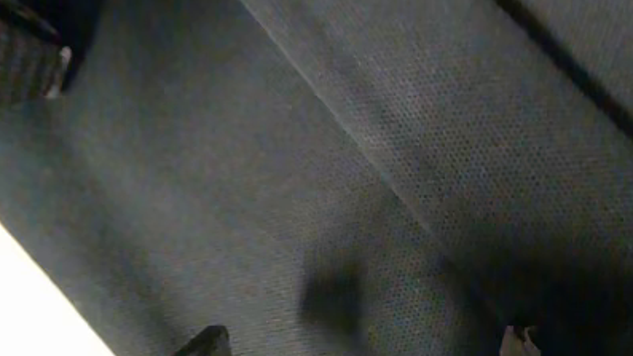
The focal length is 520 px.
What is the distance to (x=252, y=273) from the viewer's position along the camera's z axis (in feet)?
0.392

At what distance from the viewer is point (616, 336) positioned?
0.301ft

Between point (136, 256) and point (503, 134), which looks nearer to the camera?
point (503, 134)

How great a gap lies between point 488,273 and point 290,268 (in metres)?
0.043

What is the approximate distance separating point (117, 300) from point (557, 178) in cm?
10.7

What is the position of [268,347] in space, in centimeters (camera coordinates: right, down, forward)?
(-1.1, 3.9, 12.0)

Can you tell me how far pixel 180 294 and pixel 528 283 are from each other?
79mm

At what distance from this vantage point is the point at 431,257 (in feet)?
0.343

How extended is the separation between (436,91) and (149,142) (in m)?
0.068

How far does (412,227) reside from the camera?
4.14 inches

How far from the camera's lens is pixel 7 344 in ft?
0.489

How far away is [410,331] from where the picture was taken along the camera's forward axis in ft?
0.353

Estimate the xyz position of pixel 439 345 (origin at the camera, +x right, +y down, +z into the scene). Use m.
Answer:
(0.026, 0.035, 0.106)

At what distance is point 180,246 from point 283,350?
34 mm

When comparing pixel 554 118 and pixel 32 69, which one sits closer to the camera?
pixel 554 118

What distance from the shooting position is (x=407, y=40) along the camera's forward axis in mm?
101

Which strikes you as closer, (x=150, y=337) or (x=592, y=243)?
(x=592, y=243)

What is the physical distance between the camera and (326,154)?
0.110 metres

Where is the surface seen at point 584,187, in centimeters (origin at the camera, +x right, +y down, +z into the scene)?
(5.0, 0.2, 9.2)

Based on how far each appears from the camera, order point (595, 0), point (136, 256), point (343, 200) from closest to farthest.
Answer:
point (595, 0) < point (343, 200) < point (136, 256)

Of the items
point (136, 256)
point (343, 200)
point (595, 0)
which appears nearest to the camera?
point (595, 0)

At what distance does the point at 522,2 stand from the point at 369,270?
0.061 meters

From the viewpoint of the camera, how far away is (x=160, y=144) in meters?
0.124
